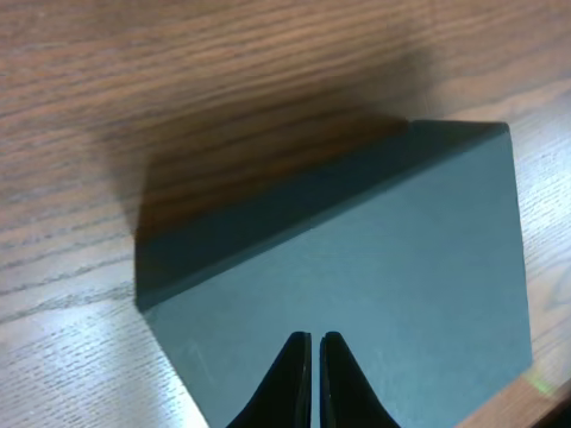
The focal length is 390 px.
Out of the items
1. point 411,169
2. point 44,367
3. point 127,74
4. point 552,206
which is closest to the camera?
point 411,169

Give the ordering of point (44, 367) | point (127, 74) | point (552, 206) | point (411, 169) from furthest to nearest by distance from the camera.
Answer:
1. point (552, 206)
2. point (44, 367)
3. point (127, 74)
4. point (411, 169)

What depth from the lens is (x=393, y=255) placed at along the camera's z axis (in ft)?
0.62

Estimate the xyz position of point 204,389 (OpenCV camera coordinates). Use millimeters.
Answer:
(-35, 77, 171)

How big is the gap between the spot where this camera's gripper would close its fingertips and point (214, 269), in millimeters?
76

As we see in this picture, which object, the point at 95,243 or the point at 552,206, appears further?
the point at 552,206

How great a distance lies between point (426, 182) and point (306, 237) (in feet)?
0.22

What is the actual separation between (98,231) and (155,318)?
8.8 cm

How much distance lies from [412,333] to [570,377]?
383mm

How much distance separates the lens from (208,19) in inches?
8.36

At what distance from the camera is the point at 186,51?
212mm

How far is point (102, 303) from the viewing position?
0.23m

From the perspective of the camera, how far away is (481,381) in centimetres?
24.1

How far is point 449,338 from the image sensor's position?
219mm

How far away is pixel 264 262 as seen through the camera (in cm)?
16.6

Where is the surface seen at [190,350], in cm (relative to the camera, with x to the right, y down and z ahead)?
(-3.9, 5.7, 16.4)

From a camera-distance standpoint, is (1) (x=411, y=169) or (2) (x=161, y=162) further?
(2) (x=161, y=162)

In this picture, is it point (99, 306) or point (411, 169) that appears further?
point (99, 306)

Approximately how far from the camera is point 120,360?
0.793ft

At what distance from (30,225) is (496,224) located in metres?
0.25

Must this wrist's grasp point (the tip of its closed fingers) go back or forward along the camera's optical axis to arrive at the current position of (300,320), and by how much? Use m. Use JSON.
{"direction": "forward", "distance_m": 0.085}

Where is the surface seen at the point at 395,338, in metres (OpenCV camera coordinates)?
(0.059, 0.067, 0.203)

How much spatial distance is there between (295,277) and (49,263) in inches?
5.41

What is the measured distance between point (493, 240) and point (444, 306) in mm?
47

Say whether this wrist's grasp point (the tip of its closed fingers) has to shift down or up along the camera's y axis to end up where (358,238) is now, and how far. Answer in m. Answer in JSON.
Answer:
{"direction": "up", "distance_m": 0.023}

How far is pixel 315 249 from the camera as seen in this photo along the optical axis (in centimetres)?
17.3

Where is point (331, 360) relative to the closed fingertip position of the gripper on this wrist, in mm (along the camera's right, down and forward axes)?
(3, -5, -19)
